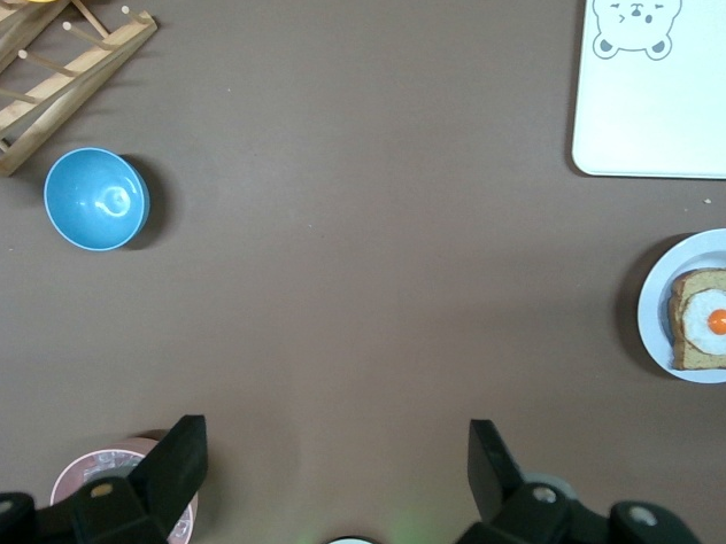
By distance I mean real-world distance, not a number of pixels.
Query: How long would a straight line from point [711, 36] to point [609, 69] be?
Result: About 13.5 cm.
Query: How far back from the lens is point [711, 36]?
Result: About 58.6 cm.
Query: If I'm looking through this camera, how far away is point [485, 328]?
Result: About 65.2 cm.
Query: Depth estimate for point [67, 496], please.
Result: About 64.3 cm.
